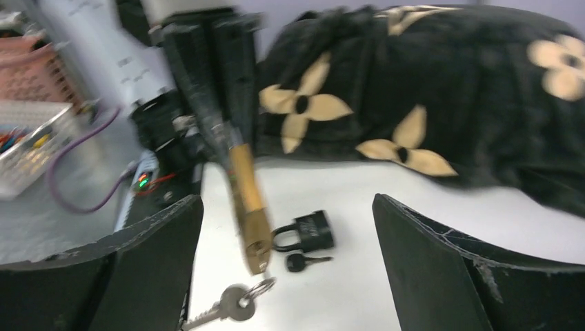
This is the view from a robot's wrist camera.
Query: What lateral offset separates the black padlock at [310, 231] from the gripper's fingertips?
Result: right 2.9 centimetres
Query: How far is it, along the gripper's heading, from the fingertips to the black padlock at [310, 231]?
Result: approx. 10.8 centimetres
